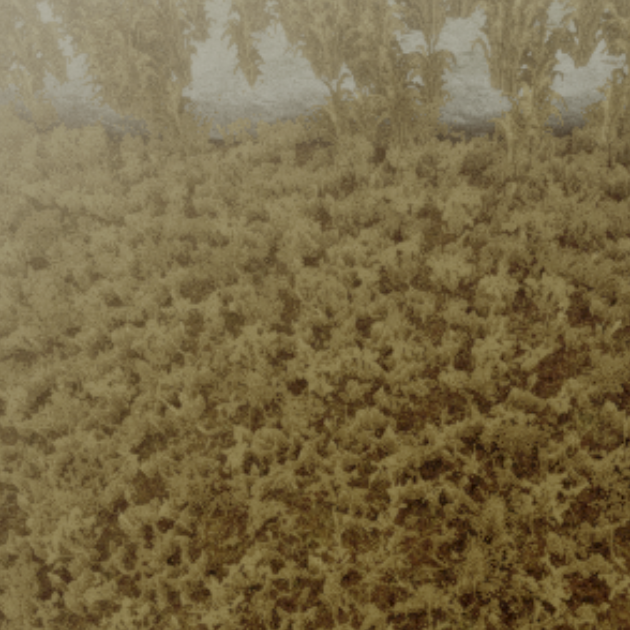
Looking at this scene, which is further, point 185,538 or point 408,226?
point 408,226

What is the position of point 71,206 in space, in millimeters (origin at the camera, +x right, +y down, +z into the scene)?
(-3884, -1724, 10696)

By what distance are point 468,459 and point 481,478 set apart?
0.25m

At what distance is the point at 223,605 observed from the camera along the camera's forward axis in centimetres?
671

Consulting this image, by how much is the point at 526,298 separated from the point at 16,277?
7028mm

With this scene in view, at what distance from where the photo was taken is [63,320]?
30.3 ft

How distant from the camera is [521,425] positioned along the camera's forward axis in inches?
288

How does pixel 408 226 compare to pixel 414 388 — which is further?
pixel 408 226

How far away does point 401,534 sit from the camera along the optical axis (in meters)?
7.08

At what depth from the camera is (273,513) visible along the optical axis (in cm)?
738

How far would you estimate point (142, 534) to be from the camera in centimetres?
751

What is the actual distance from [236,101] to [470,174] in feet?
15.2

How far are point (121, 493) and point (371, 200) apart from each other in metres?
4.94

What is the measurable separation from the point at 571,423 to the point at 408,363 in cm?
191

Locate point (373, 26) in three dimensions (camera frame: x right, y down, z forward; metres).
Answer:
(0.89, -4.44, 10.50)

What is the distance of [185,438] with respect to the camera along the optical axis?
8058mm

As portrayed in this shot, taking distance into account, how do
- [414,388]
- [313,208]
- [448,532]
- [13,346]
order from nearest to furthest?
[448,532]
[414,388]
[13,346]
[313,208]

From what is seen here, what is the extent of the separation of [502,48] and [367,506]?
7234 mm

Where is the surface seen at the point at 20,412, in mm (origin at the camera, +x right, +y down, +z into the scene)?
(-3752, 1232, 8562)

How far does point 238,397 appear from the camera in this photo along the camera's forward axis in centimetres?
837

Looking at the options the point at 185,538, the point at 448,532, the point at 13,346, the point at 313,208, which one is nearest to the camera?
the point at 448,532

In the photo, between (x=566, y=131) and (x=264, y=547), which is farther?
(x=566, y=131)

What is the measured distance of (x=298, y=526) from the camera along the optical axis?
291 inches
